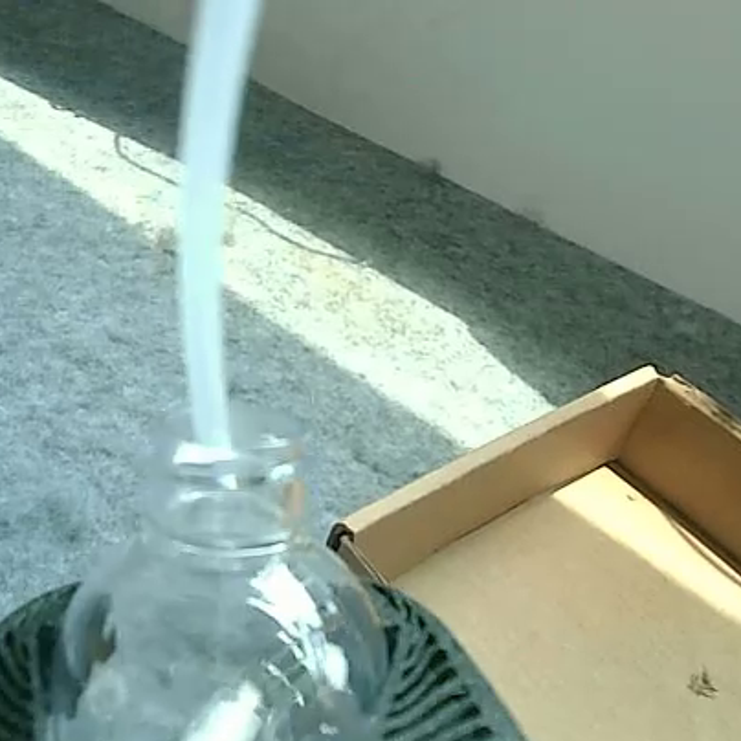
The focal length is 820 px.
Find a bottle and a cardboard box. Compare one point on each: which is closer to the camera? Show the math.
Bottle: pixel (221, 661), depth: about 9.4 cm
Cardboard box: pixel (617, 554), depth: about 27.7 cm
Depths: 9.4 < 27.7
Closer to the camera: bottle
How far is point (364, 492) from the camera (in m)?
0.281
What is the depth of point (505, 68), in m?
0.414
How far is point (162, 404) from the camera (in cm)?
29.4
